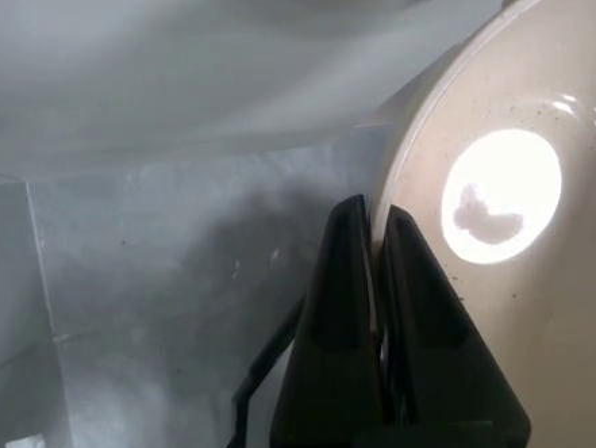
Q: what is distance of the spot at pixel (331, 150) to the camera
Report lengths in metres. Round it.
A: 0.74 metres.
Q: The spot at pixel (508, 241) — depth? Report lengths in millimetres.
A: 167 millimetres.
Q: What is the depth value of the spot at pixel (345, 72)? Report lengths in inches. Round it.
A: 13 inches.
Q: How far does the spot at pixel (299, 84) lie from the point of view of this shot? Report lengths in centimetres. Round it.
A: 33 centimetres.
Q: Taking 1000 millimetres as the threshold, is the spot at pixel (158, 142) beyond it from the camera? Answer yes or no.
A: No.
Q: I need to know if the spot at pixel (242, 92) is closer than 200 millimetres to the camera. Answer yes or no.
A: No.
